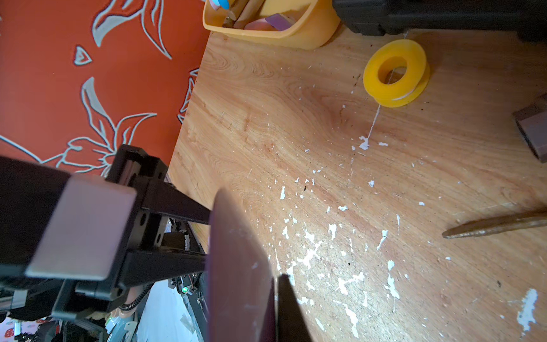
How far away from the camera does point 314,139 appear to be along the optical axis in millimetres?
309

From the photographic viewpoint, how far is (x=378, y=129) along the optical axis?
0.247 meters

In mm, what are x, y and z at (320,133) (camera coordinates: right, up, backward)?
(67, 50, -303)

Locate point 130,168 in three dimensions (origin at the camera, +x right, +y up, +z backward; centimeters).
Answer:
(-10.5, 0.2, -15.7)

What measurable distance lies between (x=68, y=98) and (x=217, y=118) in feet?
1.252

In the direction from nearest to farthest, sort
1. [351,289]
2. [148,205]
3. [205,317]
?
[148,205]
[351,289]
[205,317]

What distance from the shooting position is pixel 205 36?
0.654 meters

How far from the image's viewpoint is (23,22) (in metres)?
0.439

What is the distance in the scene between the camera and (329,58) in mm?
306

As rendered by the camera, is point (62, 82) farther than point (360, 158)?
Yes

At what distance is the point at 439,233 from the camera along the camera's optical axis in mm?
198

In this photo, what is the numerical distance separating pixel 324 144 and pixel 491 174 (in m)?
0.166

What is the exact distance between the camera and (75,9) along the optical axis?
0.475m

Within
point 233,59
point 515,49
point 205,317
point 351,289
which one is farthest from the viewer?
point 233,59

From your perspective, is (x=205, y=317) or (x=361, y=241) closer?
(x=361, y=241)

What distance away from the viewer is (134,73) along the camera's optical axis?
59.1cm

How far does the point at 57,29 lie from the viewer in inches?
18.58

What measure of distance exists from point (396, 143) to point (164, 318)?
69.3 cm

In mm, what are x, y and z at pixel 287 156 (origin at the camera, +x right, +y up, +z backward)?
(21, 22, -343)

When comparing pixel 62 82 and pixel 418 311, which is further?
pixel 62 82

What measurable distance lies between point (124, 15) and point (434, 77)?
68.0 cm

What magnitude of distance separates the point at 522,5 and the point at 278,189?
0.960 feet

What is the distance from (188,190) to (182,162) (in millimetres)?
99
